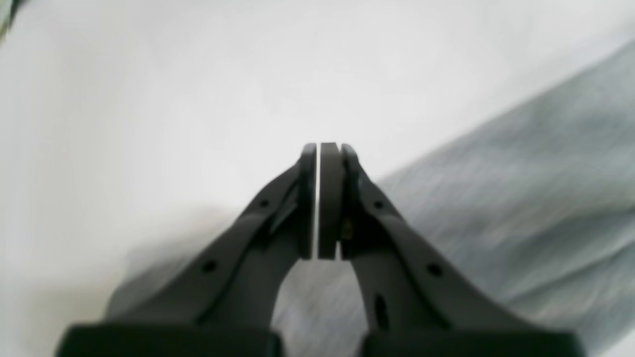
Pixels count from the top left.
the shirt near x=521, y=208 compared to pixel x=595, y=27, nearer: The shirt near x=521, y=208.
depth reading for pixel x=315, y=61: 21.6cm.
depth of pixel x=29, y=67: 28.5cm.
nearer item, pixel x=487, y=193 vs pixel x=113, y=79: Pixel x=487, y=193.
